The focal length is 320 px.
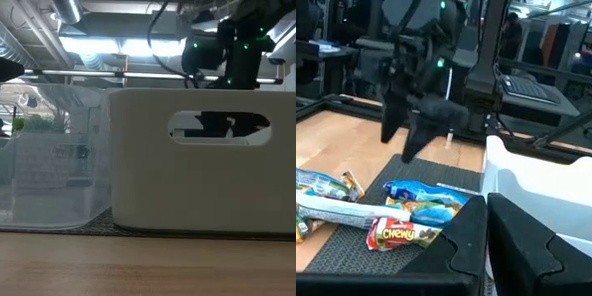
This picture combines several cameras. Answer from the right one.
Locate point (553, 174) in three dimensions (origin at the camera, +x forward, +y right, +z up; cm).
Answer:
(51.7, 17.7, -4.3)

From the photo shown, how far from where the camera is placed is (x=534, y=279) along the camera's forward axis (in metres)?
0.058

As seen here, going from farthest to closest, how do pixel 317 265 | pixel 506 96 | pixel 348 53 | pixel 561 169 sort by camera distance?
pixel 348 53
pixel 506 96
pixel 561 169
pixel 317 265

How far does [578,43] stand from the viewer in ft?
11.473

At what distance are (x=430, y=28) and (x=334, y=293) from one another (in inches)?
13.91

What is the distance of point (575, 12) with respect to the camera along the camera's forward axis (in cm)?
343.6

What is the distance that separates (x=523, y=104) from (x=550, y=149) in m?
0.348

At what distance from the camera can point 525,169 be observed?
496 millimetres

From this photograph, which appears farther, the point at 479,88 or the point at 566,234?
the point at 479,88

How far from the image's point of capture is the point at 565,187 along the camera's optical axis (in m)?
0.480

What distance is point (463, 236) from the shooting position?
0.072 metres

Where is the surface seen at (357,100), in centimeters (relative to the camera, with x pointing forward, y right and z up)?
(87.7, -23.3, 12.8)

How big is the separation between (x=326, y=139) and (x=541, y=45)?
11.109ft

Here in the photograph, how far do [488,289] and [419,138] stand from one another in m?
0.197

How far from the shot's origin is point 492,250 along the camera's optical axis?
8.9 centimetres

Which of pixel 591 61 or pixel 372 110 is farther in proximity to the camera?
pixel 591 61

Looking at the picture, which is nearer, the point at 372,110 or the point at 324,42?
the point at 372,110

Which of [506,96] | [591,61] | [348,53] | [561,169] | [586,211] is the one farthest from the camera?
[591,61]

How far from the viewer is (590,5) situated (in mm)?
3407

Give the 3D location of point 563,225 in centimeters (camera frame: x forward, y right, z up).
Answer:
(45.7, 17.2, -11.1)

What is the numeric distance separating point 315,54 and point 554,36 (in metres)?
2.582

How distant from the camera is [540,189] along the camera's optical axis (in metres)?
0.460

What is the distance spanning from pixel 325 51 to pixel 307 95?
1138 mm
